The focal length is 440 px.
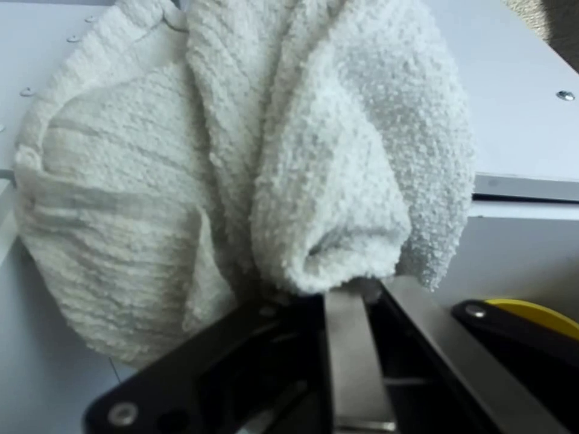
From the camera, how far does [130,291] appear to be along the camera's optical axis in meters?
0.128

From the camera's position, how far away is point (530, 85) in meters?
0.213

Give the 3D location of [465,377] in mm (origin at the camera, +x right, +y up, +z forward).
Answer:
(35, -32, 90)

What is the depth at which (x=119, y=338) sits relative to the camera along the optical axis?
0.438 feet

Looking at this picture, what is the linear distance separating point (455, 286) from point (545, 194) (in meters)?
0.050

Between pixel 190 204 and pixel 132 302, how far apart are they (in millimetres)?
34

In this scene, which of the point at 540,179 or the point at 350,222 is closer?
the point at 350,222

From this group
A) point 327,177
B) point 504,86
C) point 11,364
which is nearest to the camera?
point 327,177

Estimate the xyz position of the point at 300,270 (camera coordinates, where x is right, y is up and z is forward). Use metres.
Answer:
(0.003, -0.014, 0.114)

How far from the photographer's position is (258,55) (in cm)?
13.1

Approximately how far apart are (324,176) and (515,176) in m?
0.084

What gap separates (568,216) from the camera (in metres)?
0.166

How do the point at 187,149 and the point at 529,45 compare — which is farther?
the point at 529,45

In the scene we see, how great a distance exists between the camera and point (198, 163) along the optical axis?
13.2 centimetres

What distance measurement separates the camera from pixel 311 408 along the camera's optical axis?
0.087 meters

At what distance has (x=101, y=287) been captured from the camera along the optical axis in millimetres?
130

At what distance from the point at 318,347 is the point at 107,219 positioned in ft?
0.239
